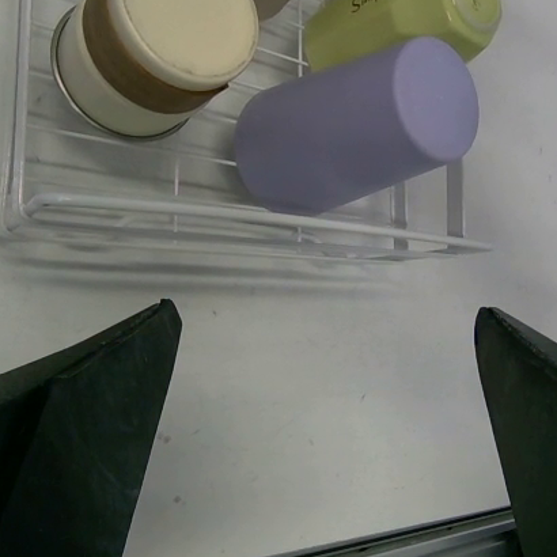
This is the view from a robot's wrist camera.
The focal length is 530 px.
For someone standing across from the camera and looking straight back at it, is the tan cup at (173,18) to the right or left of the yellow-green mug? right
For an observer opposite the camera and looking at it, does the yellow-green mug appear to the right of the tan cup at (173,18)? no
